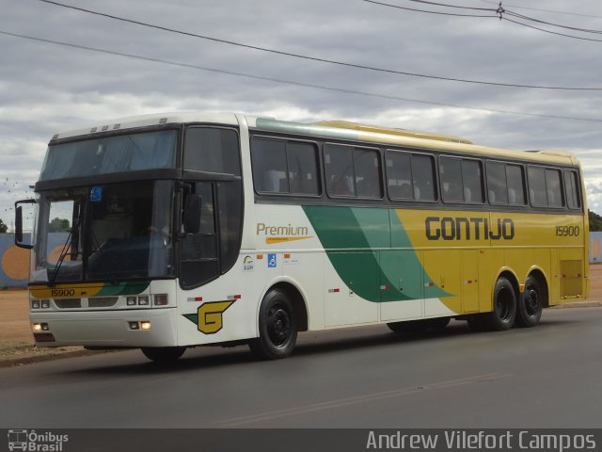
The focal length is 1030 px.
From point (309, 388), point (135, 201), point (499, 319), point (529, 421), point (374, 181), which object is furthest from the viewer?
point (499, 319)

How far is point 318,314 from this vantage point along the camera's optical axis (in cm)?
1650

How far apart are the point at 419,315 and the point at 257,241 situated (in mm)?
4665

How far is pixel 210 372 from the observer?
1430 centimetres

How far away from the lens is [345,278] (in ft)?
56.2

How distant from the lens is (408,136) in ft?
63.5

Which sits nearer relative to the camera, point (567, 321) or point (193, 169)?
point (193, 169)

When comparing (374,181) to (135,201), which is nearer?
(135,201)

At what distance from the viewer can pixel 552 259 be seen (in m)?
22.9

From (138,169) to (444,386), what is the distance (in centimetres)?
528

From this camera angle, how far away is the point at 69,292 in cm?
1437

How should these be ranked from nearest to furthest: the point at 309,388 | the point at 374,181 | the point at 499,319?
the point at 309,388 → the point at 374,181 → the point at 499,319

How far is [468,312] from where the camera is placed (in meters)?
20.2

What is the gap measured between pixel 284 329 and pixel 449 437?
292 inches

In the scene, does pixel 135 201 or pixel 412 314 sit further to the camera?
pixel 412 314

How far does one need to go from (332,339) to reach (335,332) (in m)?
1.90

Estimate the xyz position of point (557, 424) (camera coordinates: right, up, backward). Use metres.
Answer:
(2.30, -1.77, -9.22)

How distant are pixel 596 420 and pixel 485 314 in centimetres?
1176

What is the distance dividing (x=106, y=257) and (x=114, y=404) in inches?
134

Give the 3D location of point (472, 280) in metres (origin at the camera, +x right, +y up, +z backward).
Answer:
(3.39, -1.07, -20.33)

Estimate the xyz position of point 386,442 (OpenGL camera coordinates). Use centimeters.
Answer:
(70, -178, -848)

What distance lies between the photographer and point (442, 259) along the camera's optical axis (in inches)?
769

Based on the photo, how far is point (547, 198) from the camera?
23016 mm
